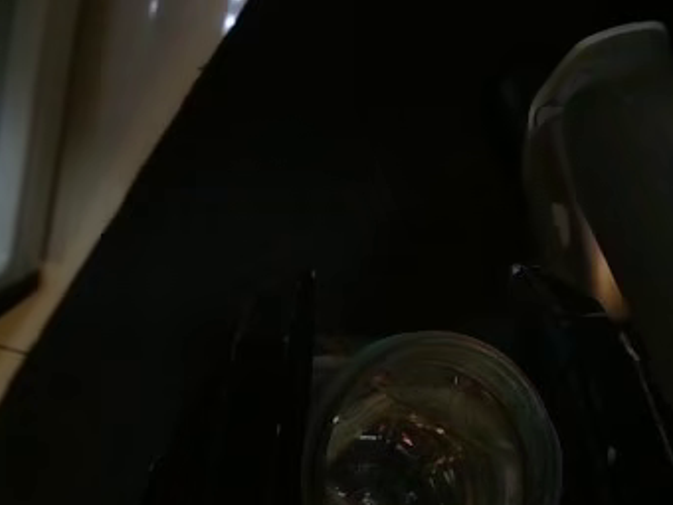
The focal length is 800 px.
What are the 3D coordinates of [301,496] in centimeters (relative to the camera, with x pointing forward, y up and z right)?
(7.9, -2.4, -0.3)

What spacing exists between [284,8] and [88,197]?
0.697 ft

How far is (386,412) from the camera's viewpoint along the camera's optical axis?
9.4cm

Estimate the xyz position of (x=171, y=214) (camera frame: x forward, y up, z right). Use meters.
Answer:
(0.632, 0.030, -0.130)

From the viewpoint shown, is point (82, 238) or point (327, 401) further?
point (82, 238)

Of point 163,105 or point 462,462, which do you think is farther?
point 163,105

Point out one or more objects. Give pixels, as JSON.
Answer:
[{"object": "clear glass jar", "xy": [430, 470]}]

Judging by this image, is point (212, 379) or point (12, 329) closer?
point (212, 379)

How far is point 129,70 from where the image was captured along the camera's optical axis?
600mm

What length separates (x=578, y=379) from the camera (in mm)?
80

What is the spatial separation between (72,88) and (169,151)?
0.09 m

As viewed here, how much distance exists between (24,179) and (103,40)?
12.8cm

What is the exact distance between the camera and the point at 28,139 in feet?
2.03

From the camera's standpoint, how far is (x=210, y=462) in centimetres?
7.4

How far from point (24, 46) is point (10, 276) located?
18.2cm

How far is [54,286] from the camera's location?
65.2 cm

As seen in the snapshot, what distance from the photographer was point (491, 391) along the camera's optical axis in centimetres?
9.3

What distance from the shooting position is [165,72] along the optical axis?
601 millimetres
